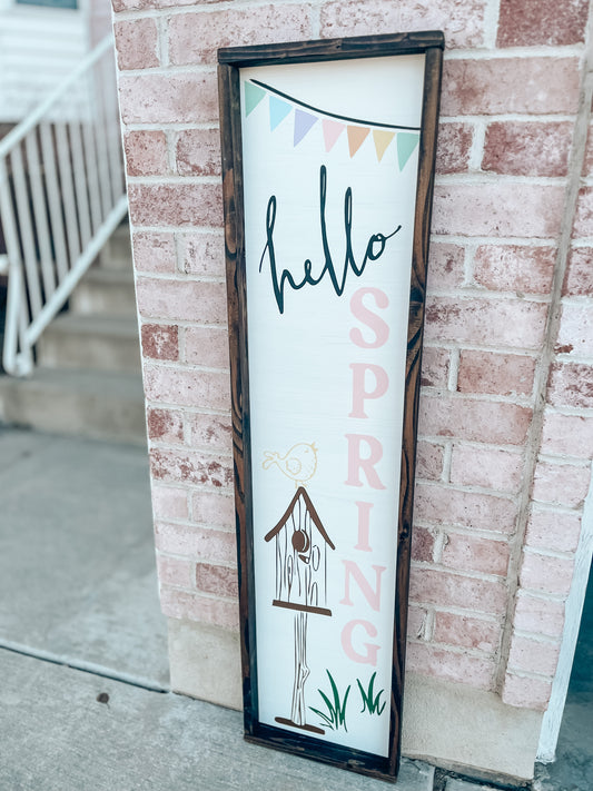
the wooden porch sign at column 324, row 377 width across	27 cm
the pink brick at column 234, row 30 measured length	21 cm
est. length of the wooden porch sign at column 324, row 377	108 cm
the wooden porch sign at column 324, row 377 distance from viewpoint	137 cm
